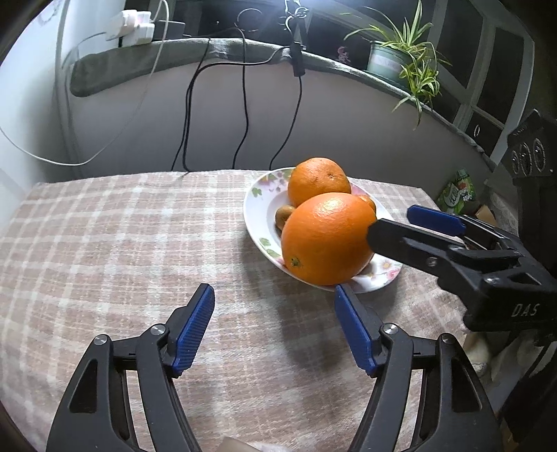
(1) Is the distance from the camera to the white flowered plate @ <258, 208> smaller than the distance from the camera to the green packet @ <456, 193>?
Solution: yes
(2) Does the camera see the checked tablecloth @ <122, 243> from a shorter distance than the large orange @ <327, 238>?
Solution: no
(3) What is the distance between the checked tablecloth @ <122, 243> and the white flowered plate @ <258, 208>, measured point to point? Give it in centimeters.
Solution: 14.3
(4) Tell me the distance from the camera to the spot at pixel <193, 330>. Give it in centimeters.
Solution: 8.0
